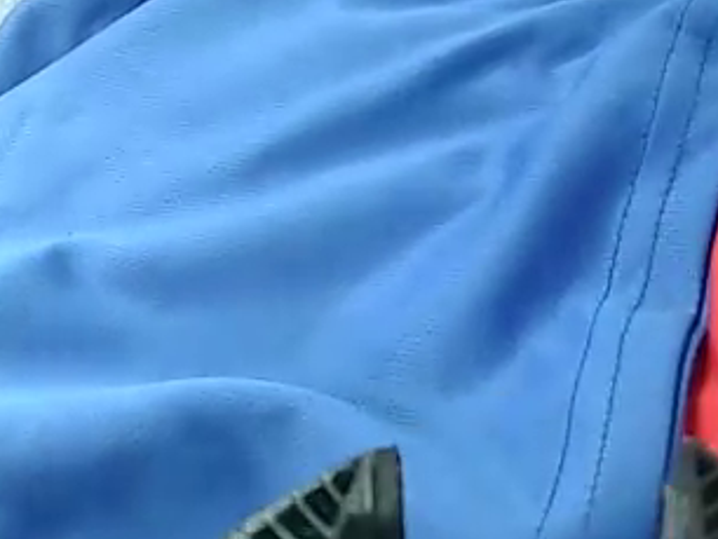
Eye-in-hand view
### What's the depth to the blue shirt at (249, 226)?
~21.8 centimeters

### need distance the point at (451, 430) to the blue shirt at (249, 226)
~6.0 centimeters

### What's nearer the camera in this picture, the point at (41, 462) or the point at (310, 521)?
The point at (310, 521)

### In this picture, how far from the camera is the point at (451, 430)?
~19.1 centimeters

